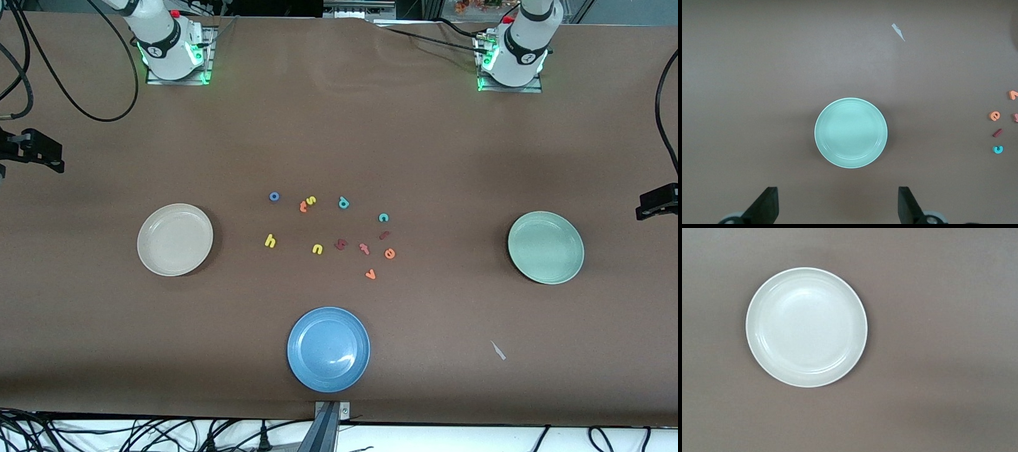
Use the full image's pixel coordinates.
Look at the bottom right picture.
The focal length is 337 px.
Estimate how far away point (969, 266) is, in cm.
56.2
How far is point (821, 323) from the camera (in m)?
0.57
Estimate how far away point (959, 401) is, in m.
0.60
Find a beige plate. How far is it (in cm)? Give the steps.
Position in the image: (805, 327)
Edge pixels: (745, 327), (867, 327)
Apparent span = 867 - 745 = 122 px
Actual span ~ 20.0 cm
Depth = focal length * actual span / apparent span = 337 * 20.0 / 122 = 55.2 cm
